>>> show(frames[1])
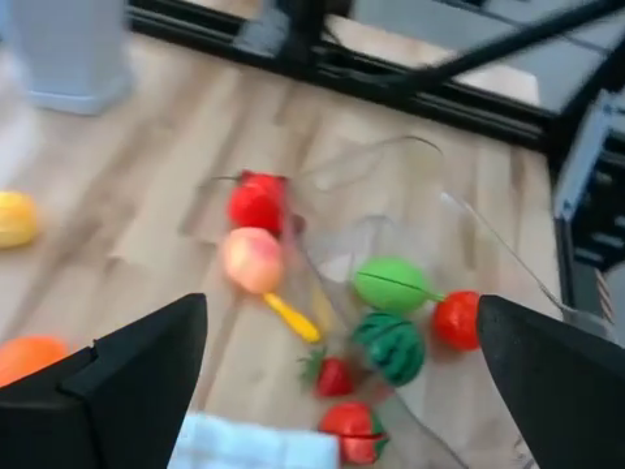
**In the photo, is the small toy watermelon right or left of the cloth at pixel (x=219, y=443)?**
Right.

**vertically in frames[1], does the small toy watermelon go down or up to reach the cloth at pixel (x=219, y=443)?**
Down.

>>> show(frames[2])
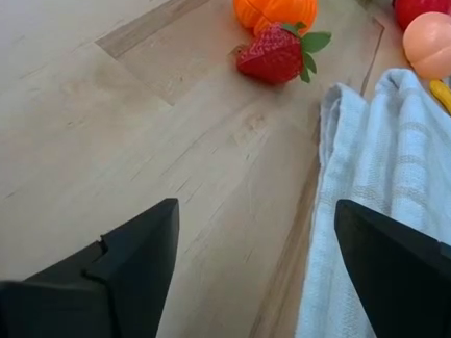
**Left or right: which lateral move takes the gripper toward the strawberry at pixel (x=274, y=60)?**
Right.

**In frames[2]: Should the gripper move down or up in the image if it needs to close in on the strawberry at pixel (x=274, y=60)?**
Up.

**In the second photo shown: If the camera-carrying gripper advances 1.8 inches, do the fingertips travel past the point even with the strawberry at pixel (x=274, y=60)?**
No.

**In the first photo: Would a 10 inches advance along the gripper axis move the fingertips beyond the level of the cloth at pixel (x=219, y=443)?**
Yes.

